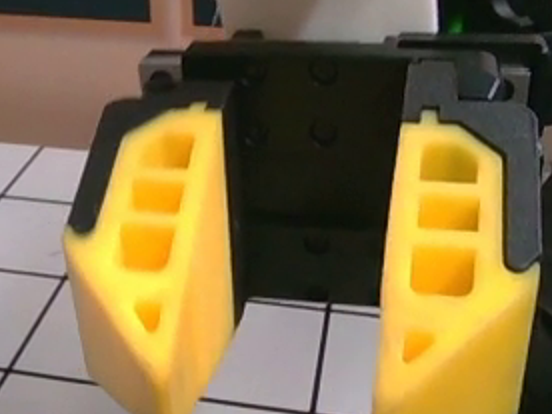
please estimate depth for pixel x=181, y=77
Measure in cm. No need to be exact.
18
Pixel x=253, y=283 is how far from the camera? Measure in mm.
205
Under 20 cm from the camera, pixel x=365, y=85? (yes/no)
yes
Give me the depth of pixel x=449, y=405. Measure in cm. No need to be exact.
13
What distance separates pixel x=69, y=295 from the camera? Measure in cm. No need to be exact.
58
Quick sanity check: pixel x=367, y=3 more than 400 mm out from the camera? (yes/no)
no
